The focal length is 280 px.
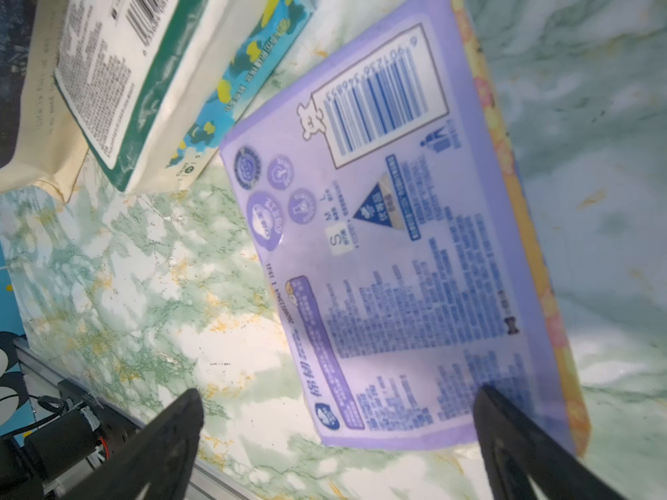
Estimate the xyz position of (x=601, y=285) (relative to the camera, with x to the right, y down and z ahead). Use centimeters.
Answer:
(11.0, 1.4, 11.6)

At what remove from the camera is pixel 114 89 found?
14.1 centimetres

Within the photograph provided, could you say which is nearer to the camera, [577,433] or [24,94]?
[577,433]

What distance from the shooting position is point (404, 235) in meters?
0.087

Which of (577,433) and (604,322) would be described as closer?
(577,433)

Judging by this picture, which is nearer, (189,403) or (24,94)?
(189,403)

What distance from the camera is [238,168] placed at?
0.365 feet

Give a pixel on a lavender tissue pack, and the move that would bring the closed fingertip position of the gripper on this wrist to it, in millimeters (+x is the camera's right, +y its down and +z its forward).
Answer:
(404, 259), offset (23, -46, -7)

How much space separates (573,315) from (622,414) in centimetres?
4.4

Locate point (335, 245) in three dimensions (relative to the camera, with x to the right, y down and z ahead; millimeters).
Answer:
(1, -2, 99)

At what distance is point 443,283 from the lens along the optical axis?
0.085 m

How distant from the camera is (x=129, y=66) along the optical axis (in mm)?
133

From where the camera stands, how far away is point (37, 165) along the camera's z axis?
0.250 meters

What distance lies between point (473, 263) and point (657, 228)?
0.086 m

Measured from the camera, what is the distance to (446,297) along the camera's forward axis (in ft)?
0.281

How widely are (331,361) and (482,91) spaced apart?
0.310 ft

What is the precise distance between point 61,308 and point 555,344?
0.548 m

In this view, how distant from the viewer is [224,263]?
214 millimetres
